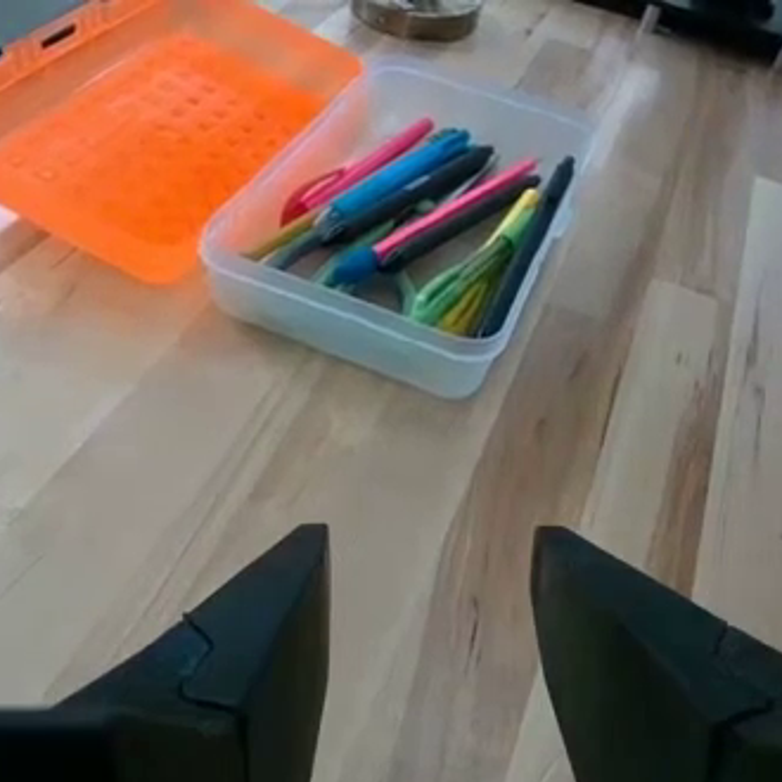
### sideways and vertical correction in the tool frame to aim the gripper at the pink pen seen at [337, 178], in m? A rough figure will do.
0.03 metres left, 0.04 metres up

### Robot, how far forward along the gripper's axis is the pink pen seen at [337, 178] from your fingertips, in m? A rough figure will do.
0.31 metres

